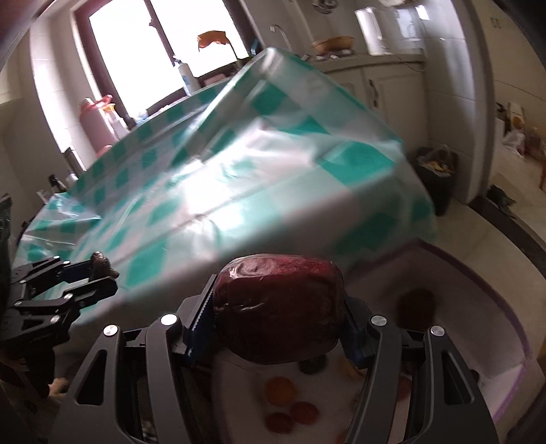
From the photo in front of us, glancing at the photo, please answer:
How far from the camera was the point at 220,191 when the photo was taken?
238mm

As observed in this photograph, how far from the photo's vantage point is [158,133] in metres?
0.508

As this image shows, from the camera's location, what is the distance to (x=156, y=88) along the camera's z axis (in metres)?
0.989

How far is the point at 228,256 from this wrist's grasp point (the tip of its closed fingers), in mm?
44

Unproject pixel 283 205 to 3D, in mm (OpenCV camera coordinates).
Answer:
(7, -17, 170)

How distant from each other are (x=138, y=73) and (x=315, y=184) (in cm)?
151.3

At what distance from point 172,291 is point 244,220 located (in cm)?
8.4

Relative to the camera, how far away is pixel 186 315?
0.264 ft

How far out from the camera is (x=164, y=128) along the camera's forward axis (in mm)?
509

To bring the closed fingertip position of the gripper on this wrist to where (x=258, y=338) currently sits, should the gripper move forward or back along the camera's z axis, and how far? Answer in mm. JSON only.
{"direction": "back", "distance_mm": 51}

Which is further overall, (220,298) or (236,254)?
(236,254)

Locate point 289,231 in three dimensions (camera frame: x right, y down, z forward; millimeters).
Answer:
(11, 3, 154)

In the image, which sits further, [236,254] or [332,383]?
[332,383]

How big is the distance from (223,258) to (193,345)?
8.6cm

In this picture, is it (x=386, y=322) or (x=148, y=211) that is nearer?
(x=386, y=322)

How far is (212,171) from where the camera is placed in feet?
1.004

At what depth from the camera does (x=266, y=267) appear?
0.285 ft

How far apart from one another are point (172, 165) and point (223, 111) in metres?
0.192

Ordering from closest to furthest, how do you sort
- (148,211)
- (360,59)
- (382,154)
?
(382,154)
(148,211)
(360,59)

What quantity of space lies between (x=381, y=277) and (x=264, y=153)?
233 millimetres

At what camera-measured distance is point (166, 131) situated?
50.8 centimetres

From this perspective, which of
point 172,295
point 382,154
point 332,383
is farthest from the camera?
point 332,383

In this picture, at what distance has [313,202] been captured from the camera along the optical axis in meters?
0.159

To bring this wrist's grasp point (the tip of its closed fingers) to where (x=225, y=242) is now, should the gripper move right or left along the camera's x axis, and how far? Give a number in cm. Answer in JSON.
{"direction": "left", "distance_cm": 3.9}

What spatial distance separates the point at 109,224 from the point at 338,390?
544 mm

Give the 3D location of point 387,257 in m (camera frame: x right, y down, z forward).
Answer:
(0.145, 0.039, 0.238)

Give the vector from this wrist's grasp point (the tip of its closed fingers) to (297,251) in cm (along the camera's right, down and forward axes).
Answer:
(1.6, -1.8, 2.6)
